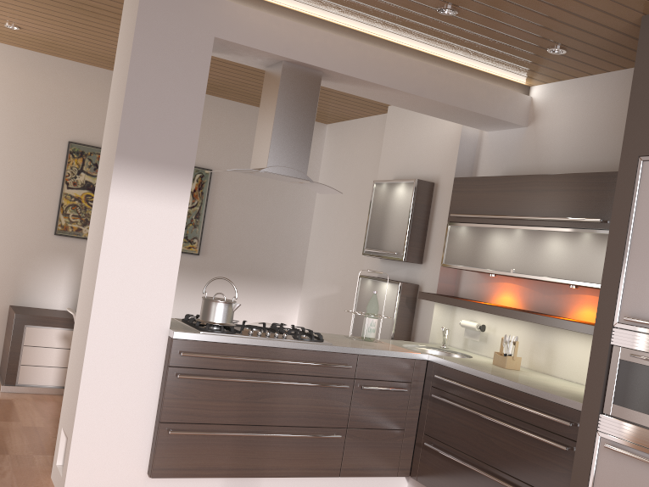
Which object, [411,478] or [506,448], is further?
[411,478]

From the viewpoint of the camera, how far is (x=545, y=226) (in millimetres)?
4176

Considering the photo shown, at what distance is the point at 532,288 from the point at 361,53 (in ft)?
5.78

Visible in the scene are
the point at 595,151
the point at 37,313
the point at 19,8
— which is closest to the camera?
the point at 595,151

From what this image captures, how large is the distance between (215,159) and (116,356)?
11.5ft

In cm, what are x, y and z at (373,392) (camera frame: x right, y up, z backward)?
(29, -87, -438)

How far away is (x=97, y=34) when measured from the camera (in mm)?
5359

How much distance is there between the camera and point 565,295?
4.38 m

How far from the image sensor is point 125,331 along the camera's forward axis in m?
3.78

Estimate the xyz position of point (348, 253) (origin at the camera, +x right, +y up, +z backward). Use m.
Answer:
(0.21, -0.09, -6.76)

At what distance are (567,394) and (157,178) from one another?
2.31m

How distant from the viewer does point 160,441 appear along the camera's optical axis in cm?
382

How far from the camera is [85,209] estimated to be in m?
6.49

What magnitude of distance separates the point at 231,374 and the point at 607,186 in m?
2.18

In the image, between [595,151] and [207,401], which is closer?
[207,401]

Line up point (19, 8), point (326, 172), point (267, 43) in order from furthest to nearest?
point (326, 172) → point (19, 8) → point (267, 43)

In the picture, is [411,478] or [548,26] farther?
[411,478]

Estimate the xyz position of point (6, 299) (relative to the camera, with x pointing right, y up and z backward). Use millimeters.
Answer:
(-2628, -467, -6260)

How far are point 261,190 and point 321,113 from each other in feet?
3.07

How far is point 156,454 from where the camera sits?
3.81 m

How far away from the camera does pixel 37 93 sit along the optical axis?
6.29m

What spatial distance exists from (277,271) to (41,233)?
219cm

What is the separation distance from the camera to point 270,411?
161 inches
